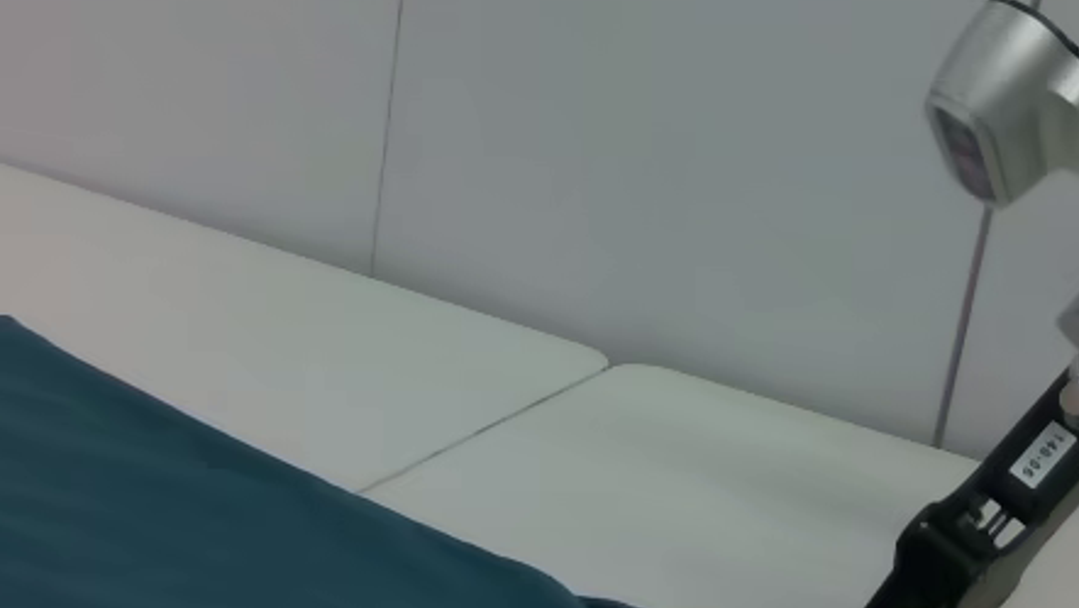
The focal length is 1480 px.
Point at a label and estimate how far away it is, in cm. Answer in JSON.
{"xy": [1053, 445], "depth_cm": 47.5}
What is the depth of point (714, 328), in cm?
87.5
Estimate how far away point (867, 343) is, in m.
0.83
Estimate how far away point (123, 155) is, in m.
1.05
